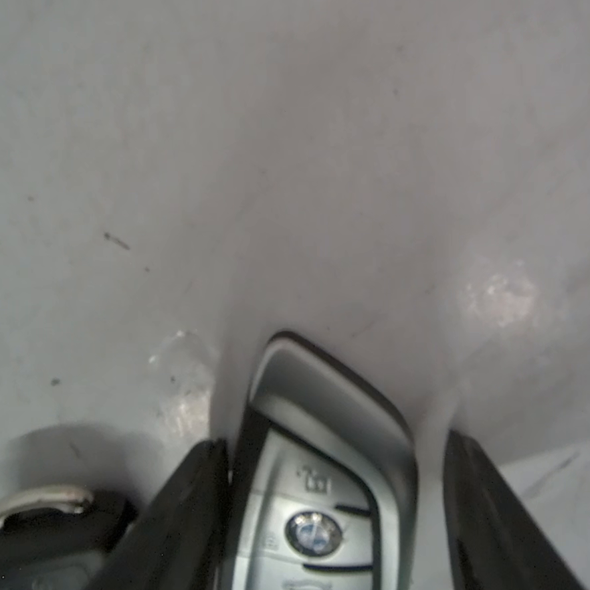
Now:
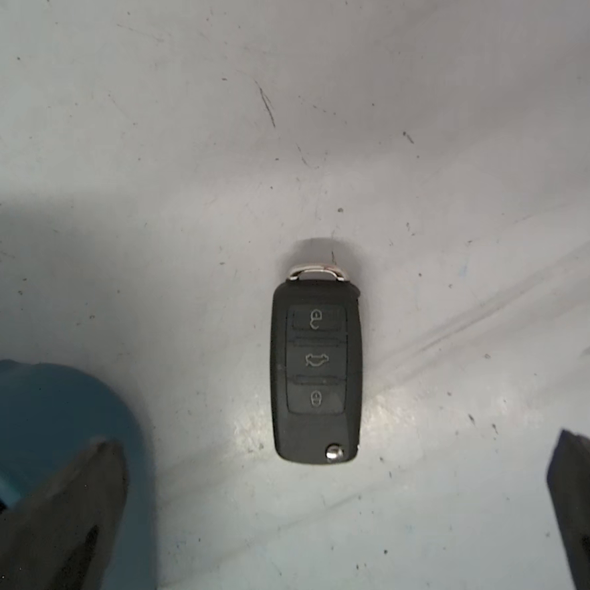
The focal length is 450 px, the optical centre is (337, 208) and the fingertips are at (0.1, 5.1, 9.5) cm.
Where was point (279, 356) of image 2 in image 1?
out of view
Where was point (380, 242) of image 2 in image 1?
[141, 413]
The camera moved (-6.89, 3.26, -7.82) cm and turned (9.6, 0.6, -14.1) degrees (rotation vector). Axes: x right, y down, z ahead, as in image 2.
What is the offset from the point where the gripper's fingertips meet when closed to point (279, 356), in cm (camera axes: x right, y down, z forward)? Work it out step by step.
Match in image 1: out of view, so can't triangulate
Depth: about 15.7 cm
Right of the camera: about -2.0 cm
Down from the camera: about 4.8 cm
Offset = (right, down, depth) - fingertips = (-2.0, 4.8, 15.7) - (0.1, 5.1, 9.5) = (-2.1, -0.3, 6.2) cm
Between the fingers? no
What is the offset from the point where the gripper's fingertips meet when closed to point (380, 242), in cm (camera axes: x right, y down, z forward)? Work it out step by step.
Match in image 1: (141, 413)
Lens distortion: small
With the camera's turn undone = (141, 413) rotated by (-9.6, -0.6, 14.1) degrees = (60, 451)
Shift in x = 60 - 380 = -320 px
Pixels from centre = 60 - 337 = -277 px
Depth = (focal length * move right - pixels from centre * move ahead) / shift = (450 * (-6.89) - (-277) * (-7.82)) / (-320) = (-3100.5 - 2166.14) / (-320) = -5266.64 / (-320) = 16.5 cm
Right of the camera = (x - centre x) * depth / focal length = (380 - 337) * 16.5 / 450 = 1.6 cm
Down from the camera = (y - centre y) * depth / focal length = (242 - 208) * 16.5 / 450 = 1.2 cm
Offset = (right, down, depth) - fingertips = (1.6, 1.2, 16.5) - (0.1, 5.1, 9.5) = (1.5, -3.9, 7.0) cm
Between the fingers? no
